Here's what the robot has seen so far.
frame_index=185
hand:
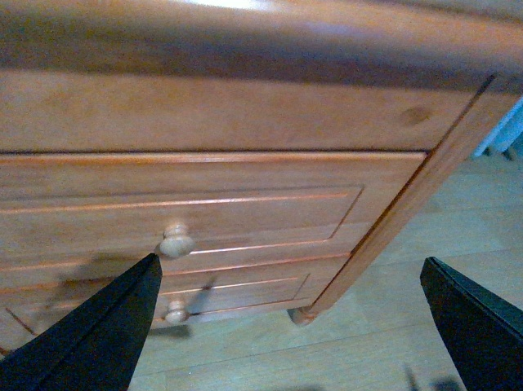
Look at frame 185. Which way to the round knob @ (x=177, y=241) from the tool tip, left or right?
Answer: left
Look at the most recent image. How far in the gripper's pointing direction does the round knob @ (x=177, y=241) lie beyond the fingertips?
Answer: ~9.5 cm
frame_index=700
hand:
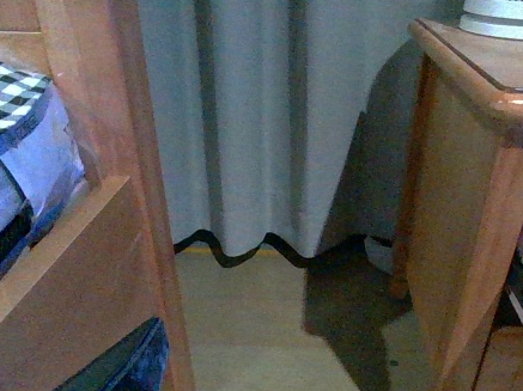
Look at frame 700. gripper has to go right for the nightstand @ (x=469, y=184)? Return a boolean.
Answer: true
